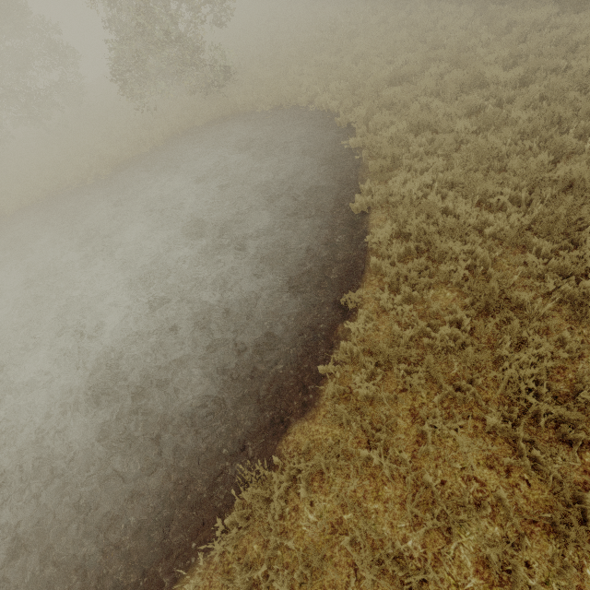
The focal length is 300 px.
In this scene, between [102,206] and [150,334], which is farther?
[102,206]

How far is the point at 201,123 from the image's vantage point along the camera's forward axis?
1488 centimetres

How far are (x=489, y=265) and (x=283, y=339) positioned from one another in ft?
13.3

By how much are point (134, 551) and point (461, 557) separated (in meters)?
4.57

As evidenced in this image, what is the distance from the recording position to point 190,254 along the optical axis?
8.72 m

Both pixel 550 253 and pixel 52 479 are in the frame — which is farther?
pixel 52 479

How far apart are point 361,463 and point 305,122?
11861mm

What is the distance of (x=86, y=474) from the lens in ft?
18.0

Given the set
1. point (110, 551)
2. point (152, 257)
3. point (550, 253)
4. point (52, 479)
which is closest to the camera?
point (110, 551)

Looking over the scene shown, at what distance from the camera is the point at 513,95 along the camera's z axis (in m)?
8.21

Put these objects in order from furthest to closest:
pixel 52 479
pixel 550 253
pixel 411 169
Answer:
pixel 411 169 > pixel 52 479 > pixel 550 253

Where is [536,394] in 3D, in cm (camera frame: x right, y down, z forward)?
(331, 136, 405)

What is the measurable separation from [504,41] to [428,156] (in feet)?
22.6

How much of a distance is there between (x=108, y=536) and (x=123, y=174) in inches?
563

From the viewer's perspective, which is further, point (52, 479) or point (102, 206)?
point (102, 206)

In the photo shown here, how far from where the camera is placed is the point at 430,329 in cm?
485

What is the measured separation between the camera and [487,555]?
3385 mm

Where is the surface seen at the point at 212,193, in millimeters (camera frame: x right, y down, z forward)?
(-2943, -3634, 10523)

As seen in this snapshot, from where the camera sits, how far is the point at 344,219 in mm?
7555

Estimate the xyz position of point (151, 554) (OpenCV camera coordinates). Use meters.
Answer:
(-2.13, 3.85, 4.38)

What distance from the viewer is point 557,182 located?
6.03m

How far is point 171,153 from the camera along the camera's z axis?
13.9 m
